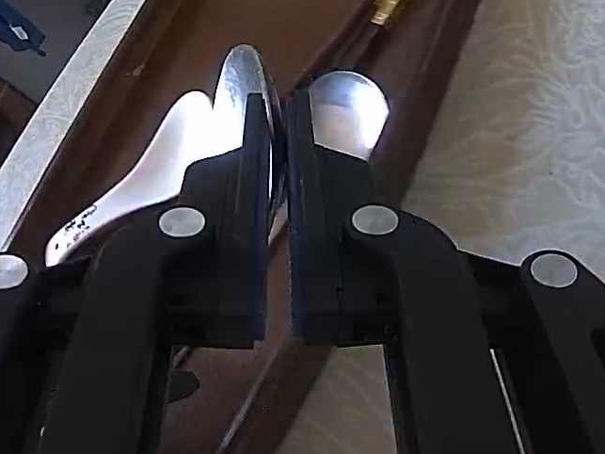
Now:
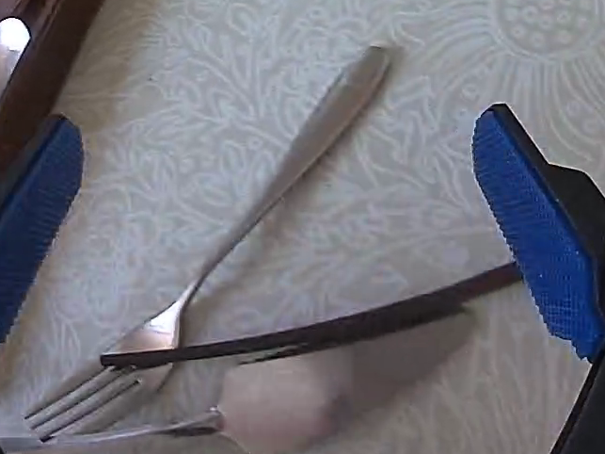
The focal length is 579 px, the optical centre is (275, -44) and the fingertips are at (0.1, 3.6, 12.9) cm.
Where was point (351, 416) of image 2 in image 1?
out of view
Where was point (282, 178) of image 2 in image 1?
out of view
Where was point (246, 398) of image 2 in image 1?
out of view
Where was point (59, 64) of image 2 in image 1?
[421, 134]
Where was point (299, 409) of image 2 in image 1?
out of view
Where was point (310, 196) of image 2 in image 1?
out of view
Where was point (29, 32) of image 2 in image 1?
[382, 91]
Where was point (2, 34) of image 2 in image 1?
[343, 91]
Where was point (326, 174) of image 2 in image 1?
out of view
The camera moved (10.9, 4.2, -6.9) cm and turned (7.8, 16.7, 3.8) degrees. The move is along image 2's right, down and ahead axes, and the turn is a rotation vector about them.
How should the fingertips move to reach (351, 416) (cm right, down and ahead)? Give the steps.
In image 1: out of view, so can't triangulate
Depth by eye ~ 13.5 cm
Right of the camera ~ 2.3 cm
Down from the camera ~ 14.2 cm
Offset = (right, down, depth) - fingertips = (2.3, 14.2, 13.5) - (0.1, 3.6, 12.9) = (2.2, 10.6, 0.6) cm
Between the fingers? no
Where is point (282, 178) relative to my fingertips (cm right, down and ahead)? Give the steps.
In image 1: out of view, so can't triangulate
Depth by eye ~ 20.3 cm
Right of the camera ~ 0.3 cm
Down from the camera ~ 8.2 cm
Offset = (right, down, depth) - fingertips = (0.3, 8.2, 20.3) - (0.1, 3.6, 12.9) = (0.2, 4.6, 7.4) cm
Between the fingers? no
